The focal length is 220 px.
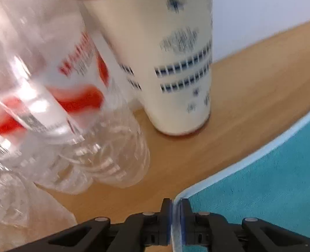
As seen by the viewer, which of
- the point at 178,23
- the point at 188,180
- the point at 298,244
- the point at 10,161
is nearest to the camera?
the point at 298,244

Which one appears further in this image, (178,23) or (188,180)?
(188,180)

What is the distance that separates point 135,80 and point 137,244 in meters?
0.111

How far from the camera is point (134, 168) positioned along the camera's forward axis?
0.201 metres

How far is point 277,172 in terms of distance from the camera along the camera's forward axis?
0.175m

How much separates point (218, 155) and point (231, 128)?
3.3cm

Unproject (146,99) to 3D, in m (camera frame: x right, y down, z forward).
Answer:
(-0.007, -0.021, 0.174)

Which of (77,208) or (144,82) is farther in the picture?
(77,208)

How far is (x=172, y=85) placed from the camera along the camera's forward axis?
0.151 m

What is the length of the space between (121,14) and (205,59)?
0.232 feet

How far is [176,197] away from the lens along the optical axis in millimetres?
191

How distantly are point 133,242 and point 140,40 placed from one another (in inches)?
3.92

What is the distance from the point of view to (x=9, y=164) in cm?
14.9

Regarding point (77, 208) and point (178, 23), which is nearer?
point (178, 23)

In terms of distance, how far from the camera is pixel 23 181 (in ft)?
0.515

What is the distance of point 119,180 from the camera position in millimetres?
200

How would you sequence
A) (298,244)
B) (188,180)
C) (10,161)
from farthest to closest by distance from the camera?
1. (188,180)
2. (10,161)
3. (298,244)

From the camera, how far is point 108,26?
0.113m

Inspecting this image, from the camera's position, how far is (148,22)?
0.104m

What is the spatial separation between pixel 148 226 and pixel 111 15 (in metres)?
0.106

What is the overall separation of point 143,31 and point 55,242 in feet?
0.352

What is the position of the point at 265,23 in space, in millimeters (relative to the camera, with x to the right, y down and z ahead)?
(152, -151, 259)

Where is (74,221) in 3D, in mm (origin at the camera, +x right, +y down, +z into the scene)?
(-87, 96, 203)
